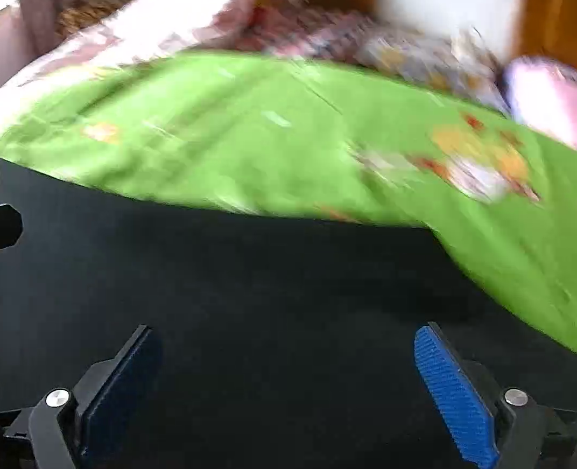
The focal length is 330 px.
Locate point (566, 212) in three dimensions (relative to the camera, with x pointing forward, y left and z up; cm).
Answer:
(22.7, -25.4, 2.1)

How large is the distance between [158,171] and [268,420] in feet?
0.73

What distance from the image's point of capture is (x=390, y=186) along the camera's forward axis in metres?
0.25

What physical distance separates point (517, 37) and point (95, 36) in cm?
170.3

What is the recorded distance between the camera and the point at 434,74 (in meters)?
0.91

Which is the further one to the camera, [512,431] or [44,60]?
[44,60]

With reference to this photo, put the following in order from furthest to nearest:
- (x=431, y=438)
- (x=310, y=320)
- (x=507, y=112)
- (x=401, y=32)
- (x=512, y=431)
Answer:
(x=401, y=32)
(x=507, y=112)
(x=310, y=320)
(x=431, y=438)
(x=512, y=431)

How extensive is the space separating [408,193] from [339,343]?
0.14m

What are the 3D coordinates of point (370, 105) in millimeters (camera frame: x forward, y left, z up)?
(332, -87, 138)

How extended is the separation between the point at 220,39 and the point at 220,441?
3.470 ft

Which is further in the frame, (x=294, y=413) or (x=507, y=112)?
(x=507, y=112)

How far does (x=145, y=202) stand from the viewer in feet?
0.80

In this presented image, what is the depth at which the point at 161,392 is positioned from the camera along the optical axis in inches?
6.14

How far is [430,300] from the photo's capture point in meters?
0.17

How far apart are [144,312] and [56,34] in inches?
89.05

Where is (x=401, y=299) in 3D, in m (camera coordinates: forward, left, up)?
(0.172, -0.061, -0.035)

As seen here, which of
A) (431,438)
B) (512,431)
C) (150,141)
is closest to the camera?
(512,431)

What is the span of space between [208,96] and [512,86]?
1.02 metres

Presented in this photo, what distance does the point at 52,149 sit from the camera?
1.076ft

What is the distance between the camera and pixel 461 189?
247mm

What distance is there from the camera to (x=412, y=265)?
0.595 ft

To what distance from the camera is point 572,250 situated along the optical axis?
201 millimetres

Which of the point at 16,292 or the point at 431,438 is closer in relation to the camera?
the point at 431,438
